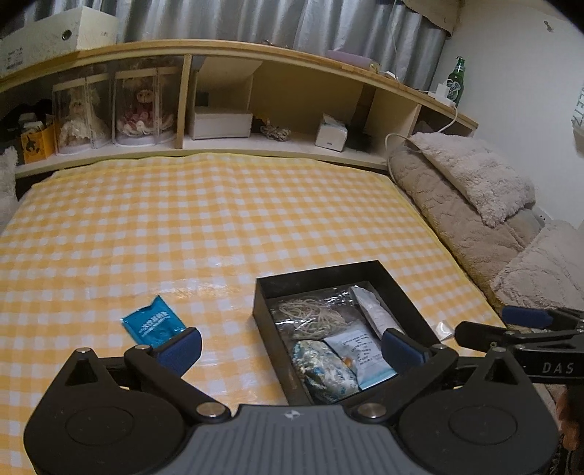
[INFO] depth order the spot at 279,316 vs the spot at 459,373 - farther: spot at 279,316
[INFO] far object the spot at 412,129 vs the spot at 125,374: spot at 412,129
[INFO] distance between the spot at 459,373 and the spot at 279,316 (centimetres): 27
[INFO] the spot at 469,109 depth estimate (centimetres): 81
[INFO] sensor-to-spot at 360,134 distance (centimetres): 87
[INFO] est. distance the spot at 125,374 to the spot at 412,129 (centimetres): 95
